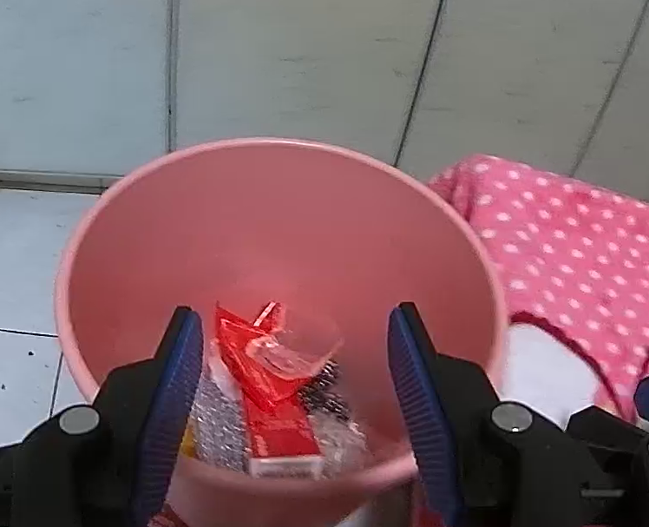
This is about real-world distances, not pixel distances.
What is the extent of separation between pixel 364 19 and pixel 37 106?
546mm

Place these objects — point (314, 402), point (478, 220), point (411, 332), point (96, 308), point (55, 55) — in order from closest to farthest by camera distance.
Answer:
point (411, 332), point (96, 308), point (478, 220), point (314, 402), point (55, 55)

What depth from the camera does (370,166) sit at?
32.6 centimetres

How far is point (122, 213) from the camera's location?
0.925 feet

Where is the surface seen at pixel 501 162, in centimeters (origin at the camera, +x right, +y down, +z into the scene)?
(12.1, -6.6, 34.8)

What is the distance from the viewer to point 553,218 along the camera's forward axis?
12.90 inches

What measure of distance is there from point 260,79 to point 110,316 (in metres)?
0.60

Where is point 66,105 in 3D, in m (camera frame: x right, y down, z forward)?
(-0.419, -0.246, 0.768)

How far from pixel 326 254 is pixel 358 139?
56.1cm

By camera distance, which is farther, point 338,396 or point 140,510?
point 338,396

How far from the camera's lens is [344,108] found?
0.84 meters

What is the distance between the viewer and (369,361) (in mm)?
391

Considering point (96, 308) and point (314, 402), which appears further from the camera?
point (314, 402)

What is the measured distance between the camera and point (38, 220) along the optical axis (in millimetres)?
853

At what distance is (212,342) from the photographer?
1.305ft

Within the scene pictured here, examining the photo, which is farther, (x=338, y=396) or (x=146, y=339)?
(x=338, y=396)

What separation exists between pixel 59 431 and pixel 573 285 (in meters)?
0.29

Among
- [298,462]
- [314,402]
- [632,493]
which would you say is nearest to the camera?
[632,493]

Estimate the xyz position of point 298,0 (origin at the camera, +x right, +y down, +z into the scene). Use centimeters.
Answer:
(-3.4, -37.1, 69.5)

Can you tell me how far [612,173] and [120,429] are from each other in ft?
3.89

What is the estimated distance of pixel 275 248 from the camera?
1.241 ft

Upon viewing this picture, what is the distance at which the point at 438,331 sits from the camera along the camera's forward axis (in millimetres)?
311
